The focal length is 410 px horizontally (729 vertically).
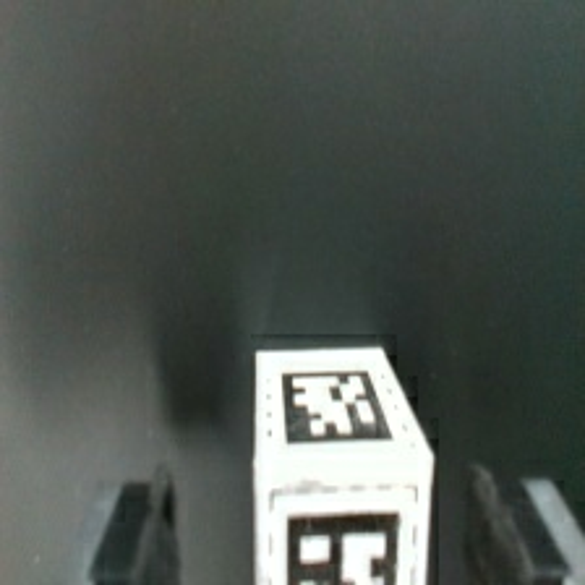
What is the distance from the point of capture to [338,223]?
0.094 metres

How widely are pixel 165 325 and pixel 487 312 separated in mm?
76

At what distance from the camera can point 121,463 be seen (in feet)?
0.320

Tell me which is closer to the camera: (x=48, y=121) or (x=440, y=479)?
(x=48, y=121)

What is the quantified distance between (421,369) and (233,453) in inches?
1.86

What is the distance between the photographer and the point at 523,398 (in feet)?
0.342

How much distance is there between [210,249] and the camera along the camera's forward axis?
9.2 cm

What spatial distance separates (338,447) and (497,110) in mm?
58

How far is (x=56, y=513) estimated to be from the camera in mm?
98

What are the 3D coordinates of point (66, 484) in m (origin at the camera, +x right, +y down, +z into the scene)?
(-0.054, 0.026, 0.097)

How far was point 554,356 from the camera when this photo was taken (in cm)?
10.3

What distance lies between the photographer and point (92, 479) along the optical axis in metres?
0.098

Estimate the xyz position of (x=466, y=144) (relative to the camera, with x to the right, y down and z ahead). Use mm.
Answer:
(38, -18, 94)

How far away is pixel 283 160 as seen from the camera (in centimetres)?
9.1

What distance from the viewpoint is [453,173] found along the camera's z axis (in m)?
0.094

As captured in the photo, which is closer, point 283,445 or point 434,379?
point 283,445

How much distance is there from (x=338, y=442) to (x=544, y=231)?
0.061 m

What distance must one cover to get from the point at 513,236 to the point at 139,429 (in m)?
0.092

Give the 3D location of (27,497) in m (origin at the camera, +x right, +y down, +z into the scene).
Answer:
(-0.063, 0.028, 0.097)

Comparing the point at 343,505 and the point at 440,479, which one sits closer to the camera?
the point at 343,505

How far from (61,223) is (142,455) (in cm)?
3.4
